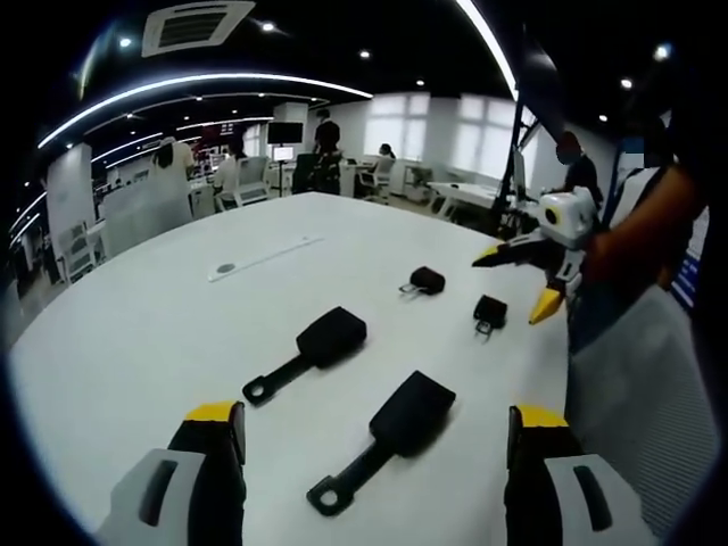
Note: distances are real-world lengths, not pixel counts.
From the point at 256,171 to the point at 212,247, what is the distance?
2.21 metres

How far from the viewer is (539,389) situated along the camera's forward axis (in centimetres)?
23.5

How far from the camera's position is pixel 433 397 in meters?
0.20

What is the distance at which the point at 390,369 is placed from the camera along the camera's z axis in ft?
0.86

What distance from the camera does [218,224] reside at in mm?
694

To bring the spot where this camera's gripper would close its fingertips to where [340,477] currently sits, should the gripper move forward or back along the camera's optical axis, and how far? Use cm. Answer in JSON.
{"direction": "forward", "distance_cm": 3.6}

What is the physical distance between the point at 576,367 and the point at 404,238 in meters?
0.50

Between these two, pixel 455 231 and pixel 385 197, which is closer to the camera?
pixel 455 231

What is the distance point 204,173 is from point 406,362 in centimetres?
370.0

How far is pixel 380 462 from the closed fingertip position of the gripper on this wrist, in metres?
0.10

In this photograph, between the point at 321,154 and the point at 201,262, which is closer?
the point at 201,262

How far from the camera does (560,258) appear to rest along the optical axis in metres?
0.27

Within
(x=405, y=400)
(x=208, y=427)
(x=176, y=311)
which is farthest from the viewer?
(x=176, y=311)

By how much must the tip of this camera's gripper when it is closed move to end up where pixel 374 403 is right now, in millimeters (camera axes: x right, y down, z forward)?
(-6, 51, 107)

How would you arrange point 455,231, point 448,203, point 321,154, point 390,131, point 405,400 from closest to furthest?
point 405,400 → point 455,231 → point 448,203 → point 321,154 → point 390,131

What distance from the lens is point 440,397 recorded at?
0.648ft

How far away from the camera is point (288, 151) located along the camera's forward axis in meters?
3.04

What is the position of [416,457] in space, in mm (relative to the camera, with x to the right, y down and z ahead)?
(35, 145, 175)

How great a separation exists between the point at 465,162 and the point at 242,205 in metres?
3.46

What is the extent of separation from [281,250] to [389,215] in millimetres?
439

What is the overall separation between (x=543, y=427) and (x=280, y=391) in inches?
9.11

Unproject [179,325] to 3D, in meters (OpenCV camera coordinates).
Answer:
(-0.304, 0.050, 0.275)

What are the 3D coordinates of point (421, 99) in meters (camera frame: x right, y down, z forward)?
(0.813, -3.577, 3.339)

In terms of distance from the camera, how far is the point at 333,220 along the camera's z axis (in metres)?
0.73

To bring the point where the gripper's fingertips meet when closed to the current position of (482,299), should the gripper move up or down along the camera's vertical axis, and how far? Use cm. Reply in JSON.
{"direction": "up", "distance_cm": 4.8}

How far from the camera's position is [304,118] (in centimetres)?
453.7

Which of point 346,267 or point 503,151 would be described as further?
point 503,151
